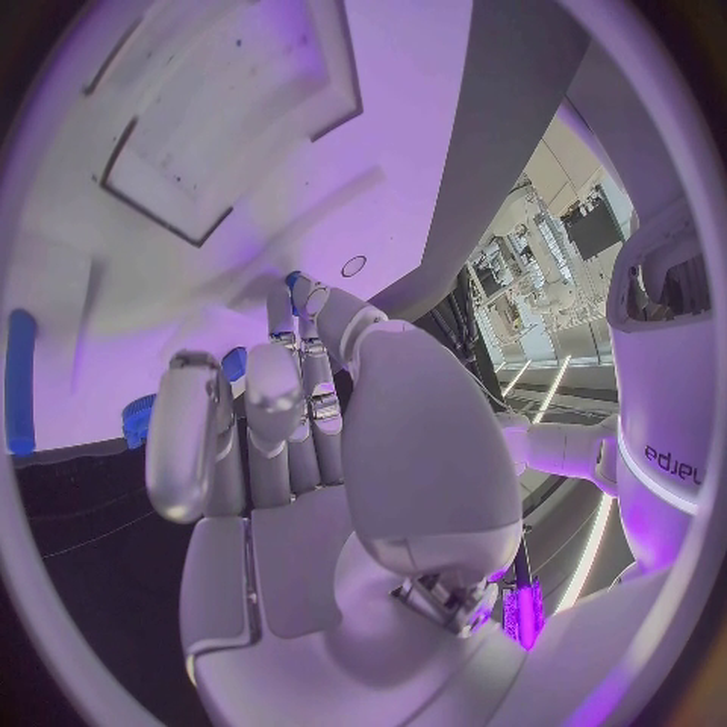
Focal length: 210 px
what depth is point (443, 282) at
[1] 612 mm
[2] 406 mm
2
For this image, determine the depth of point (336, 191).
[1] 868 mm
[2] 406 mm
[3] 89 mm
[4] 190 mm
3
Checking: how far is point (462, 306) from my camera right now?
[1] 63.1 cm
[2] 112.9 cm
1
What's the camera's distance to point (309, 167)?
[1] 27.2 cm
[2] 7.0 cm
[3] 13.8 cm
2
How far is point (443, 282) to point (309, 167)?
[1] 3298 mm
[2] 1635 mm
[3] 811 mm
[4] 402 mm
4
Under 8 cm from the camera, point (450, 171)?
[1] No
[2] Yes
1
